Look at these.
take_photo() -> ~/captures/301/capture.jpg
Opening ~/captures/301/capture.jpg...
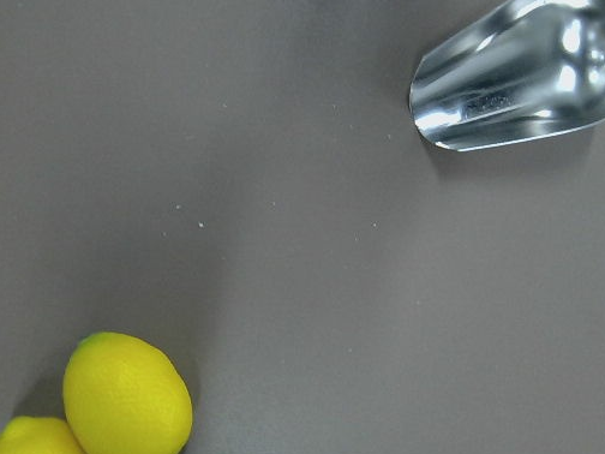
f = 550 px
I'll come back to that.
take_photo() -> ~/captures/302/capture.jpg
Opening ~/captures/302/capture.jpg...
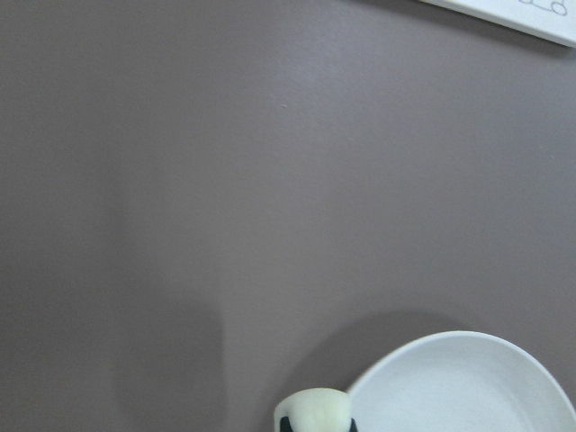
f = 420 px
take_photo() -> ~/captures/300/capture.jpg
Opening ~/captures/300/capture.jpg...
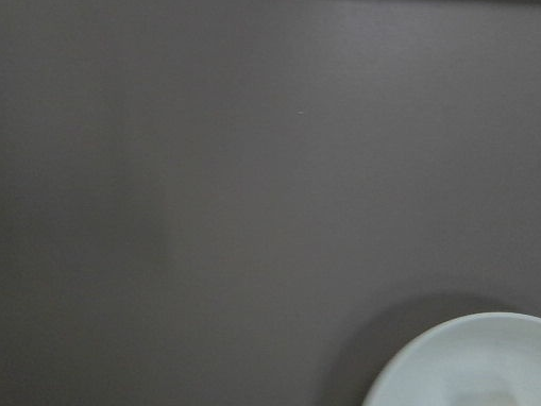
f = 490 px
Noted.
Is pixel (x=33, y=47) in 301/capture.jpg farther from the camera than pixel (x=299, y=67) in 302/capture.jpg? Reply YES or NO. YES.
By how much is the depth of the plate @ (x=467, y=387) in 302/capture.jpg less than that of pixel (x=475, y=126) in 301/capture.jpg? 118 mm.
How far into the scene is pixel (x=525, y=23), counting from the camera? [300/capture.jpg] 372 mm.
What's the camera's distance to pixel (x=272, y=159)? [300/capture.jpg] 329 mm.
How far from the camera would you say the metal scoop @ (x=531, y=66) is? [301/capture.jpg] 374 mm.
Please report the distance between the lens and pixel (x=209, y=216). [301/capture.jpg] 380 mm.
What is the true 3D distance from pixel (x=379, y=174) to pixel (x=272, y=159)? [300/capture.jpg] 74 mm.
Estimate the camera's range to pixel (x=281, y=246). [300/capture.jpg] 320 mm.
